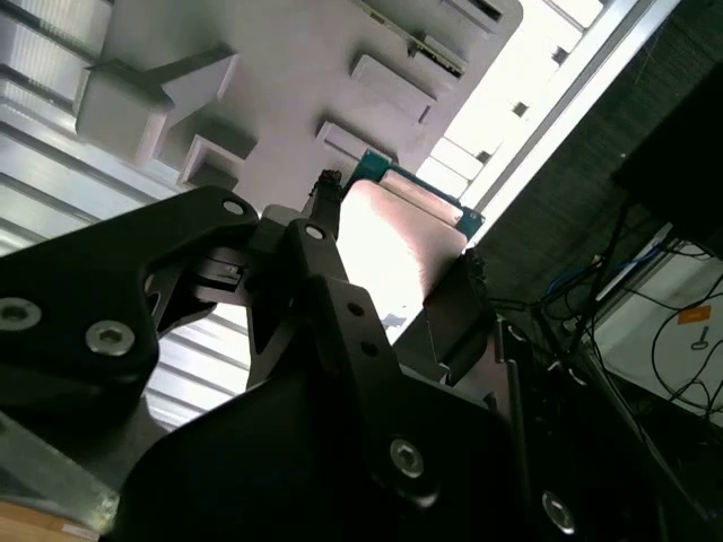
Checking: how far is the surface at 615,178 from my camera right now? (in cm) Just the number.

119.4

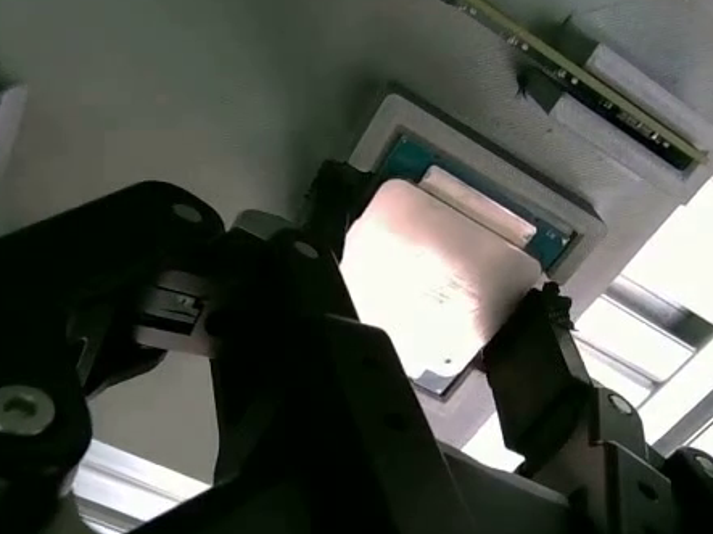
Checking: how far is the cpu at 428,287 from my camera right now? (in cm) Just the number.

14.4

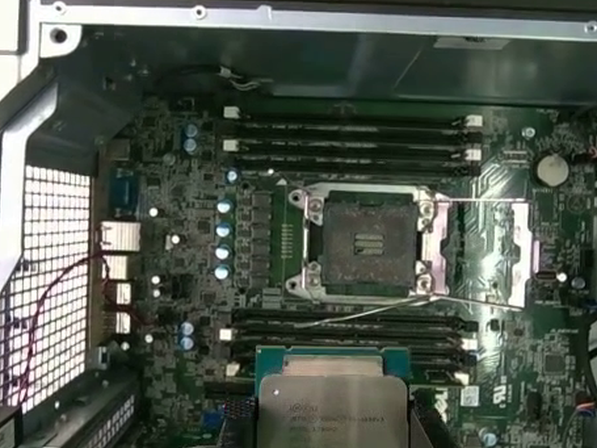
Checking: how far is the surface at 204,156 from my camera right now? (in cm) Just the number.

33.7

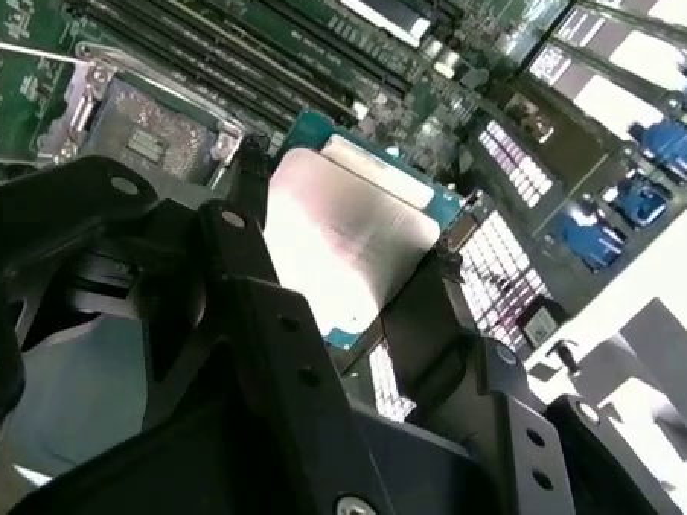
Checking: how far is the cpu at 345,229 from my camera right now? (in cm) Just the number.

14.6

